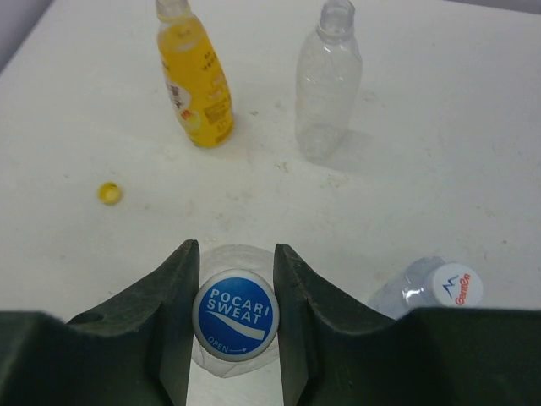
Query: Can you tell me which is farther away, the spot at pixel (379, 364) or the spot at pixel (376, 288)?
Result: the spot at pixel (376, 288)
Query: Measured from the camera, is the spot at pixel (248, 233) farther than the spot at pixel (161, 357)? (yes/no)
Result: yes
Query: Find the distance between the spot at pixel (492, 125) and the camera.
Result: around 49.3 centimeters
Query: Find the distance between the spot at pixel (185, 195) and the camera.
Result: around 48.2 centimeters
